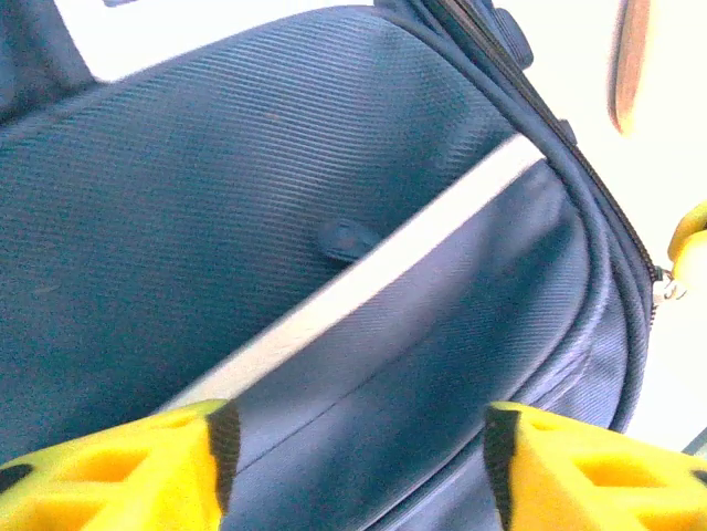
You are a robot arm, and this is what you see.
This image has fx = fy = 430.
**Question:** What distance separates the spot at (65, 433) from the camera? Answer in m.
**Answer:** 0.112m.

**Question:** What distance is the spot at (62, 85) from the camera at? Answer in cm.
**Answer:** 12.9cm.

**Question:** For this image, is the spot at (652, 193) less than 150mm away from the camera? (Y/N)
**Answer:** N.

